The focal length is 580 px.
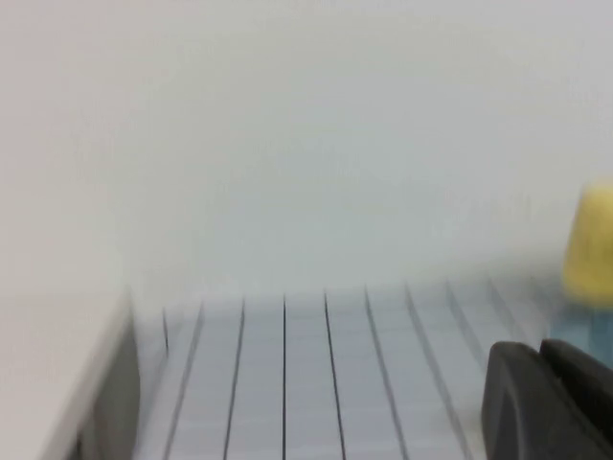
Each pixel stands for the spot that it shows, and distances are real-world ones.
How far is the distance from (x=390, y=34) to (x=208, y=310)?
1.187 ft

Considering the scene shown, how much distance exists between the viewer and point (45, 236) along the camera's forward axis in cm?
70.0

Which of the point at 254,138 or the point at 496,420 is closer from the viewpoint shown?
the point at 496,420

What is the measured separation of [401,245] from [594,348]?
252 mm

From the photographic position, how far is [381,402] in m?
0.511

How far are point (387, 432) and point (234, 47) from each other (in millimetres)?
407

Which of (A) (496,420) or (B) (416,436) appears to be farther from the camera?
(B) (416,436)

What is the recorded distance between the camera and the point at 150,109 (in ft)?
2.093

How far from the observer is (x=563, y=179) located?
69.2 centimetres

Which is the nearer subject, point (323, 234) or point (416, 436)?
point (416, 436)

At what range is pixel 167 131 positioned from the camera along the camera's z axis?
65.0 centimetres

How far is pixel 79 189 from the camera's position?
26.66 inches

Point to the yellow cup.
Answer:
(588, 244)

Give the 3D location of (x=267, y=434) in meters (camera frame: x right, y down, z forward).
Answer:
(-0.034, 0.165, 0.485)

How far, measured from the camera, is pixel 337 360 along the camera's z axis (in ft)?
1.865

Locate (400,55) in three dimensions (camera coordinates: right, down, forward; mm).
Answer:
(98, -192, 622)

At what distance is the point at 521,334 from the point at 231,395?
292mm

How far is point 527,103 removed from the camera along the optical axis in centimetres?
65.2
